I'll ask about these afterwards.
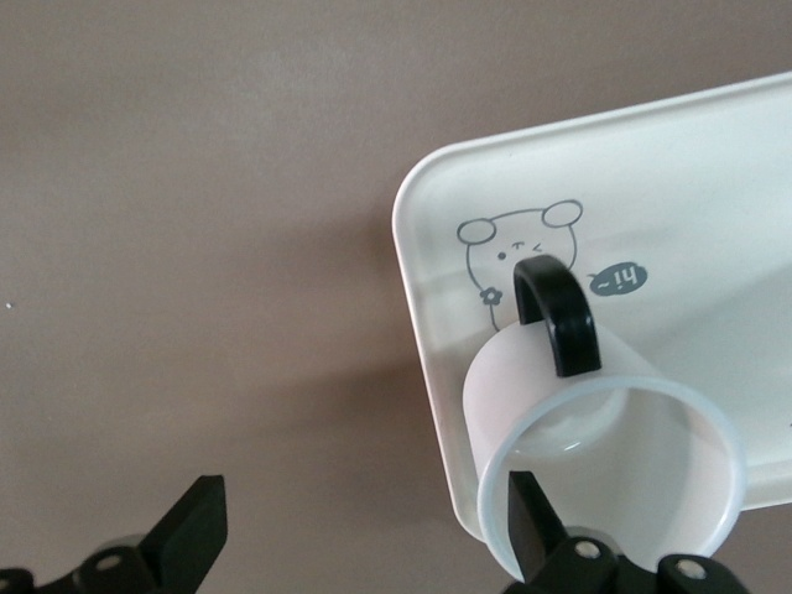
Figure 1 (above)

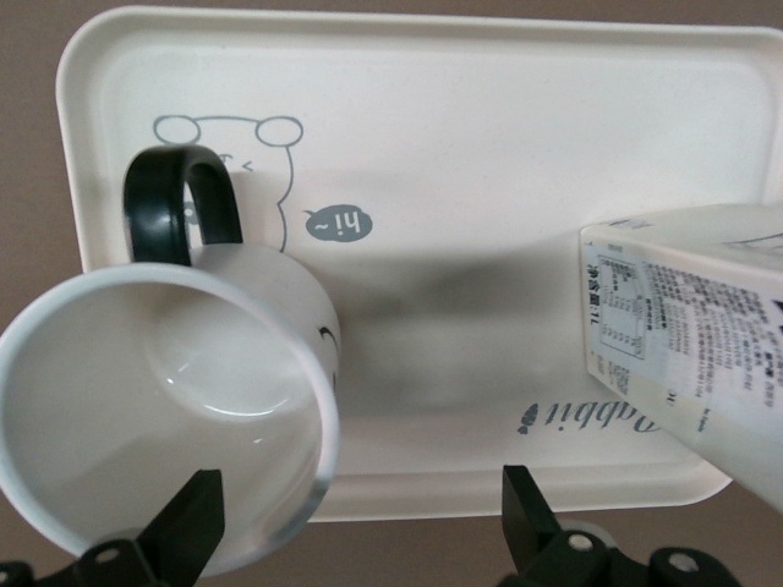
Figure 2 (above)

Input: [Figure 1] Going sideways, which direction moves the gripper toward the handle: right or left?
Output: right
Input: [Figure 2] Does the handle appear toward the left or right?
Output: left
